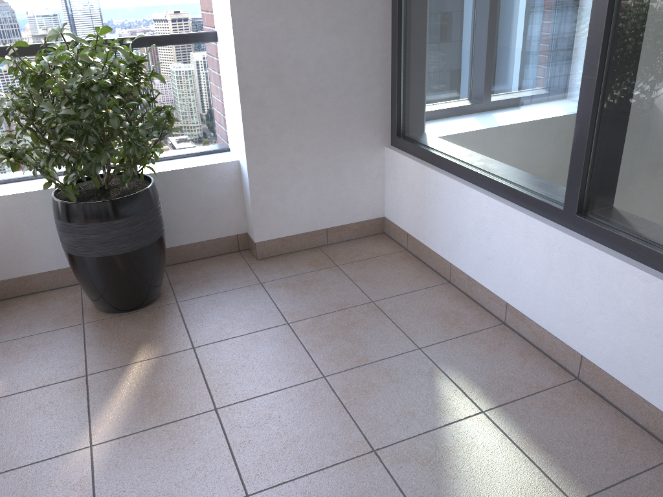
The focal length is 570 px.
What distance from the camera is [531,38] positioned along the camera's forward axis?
1992 mm

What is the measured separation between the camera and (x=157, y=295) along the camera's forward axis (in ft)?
8.68

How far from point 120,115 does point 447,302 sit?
1.53m

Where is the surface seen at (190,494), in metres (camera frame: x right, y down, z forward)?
(-0.40, 0.70, 1.63)

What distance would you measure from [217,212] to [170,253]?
0.32m

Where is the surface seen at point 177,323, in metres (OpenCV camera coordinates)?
(-0.66, 0.32, 2.46)

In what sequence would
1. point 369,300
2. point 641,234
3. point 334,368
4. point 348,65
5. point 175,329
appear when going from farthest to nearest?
point 348,65 > point 369,300 > point 175,329 > point 334,368 > point 641,234

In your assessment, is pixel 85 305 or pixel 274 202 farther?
pixel 274 202

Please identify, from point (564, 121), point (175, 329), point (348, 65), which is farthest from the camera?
point (348, 65)

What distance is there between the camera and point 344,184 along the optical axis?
3025 millimetres

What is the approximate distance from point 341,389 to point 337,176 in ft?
4.27

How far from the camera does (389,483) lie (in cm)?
164

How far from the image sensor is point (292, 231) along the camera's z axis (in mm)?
3008

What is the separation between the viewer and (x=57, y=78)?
1.97 meters

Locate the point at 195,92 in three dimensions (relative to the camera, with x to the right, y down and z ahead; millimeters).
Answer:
(-685, -782, 2884)

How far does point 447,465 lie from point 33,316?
1.92 metres

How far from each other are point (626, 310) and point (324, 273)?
142cm

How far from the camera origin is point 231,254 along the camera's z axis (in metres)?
3.07

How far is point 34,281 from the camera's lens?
2.73 meters

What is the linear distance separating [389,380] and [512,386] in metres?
0.43

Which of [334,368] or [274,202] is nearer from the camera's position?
[334,368]

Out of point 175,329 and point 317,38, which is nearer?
point 175,329

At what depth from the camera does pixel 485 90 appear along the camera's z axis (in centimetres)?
227
